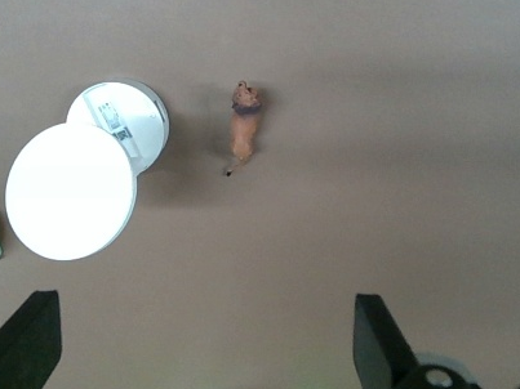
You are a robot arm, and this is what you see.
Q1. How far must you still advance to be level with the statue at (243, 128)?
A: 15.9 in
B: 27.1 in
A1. A

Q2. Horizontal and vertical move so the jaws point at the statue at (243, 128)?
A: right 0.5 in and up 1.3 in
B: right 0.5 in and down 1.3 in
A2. A

